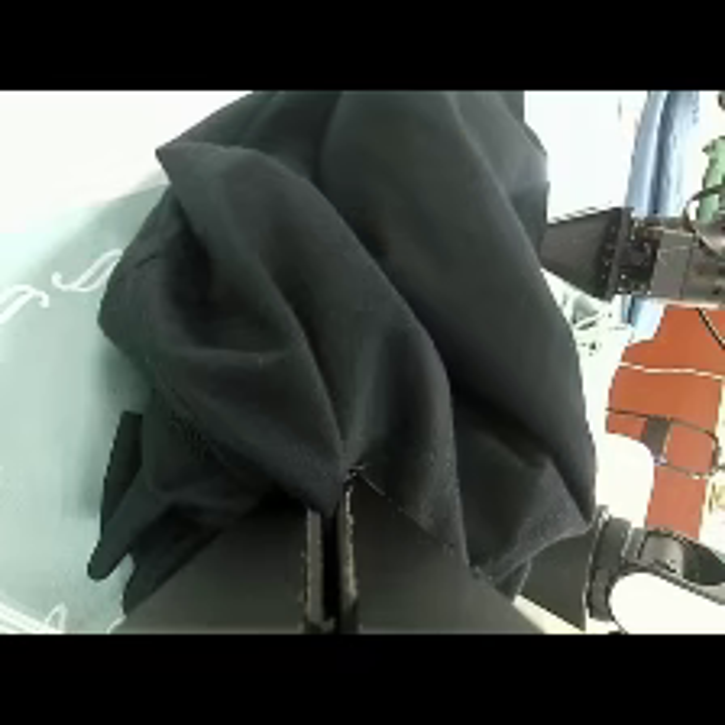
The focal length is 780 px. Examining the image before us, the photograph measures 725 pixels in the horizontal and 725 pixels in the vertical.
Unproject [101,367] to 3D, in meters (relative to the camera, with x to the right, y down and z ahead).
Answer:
(-0.069, -0.002, 0.229)

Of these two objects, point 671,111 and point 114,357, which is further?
point 671,111

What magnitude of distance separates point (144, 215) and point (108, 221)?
1.5 centimetres

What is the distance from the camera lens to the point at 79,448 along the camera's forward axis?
227 millimetres

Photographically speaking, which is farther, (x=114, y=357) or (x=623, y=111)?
(x=623, y=111)

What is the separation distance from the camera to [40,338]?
208 mm

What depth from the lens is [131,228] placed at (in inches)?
9.06

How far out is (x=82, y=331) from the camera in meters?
0.22

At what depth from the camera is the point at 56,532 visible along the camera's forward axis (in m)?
0.22

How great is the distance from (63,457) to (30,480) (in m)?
0.01

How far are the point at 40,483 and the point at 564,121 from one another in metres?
0.53

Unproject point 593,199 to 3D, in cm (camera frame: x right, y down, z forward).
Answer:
(24.6, -16.9, 74.7)

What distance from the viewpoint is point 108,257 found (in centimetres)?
22.4

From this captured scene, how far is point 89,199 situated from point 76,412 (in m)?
0.06

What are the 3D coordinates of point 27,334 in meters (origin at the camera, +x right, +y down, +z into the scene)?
(-0.081, -0.011, 0.204)

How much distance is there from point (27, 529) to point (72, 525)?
0.02m

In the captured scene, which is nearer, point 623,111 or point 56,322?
point 56,322

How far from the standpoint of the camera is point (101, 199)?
0.22 meters

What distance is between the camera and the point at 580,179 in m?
0.69

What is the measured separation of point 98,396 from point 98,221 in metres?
0.05

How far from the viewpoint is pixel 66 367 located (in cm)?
21.7
